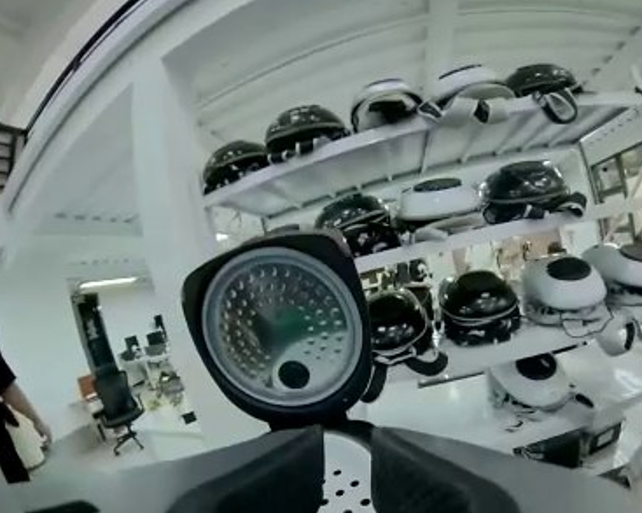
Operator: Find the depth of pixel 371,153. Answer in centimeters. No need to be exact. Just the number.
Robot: 104
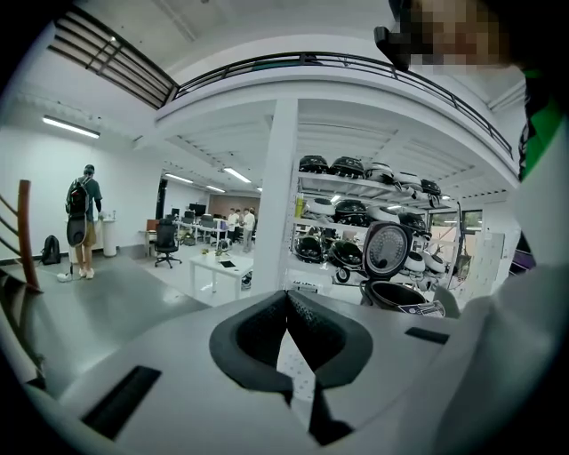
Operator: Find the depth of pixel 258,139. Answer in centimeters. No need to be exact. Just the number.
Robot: 235
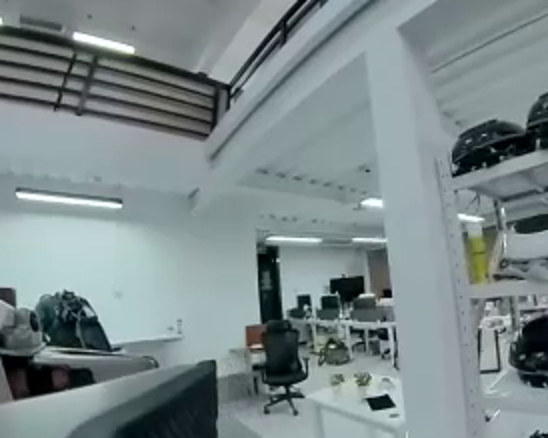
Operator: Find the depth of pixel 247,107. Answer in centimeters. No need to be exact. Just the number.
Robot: 248
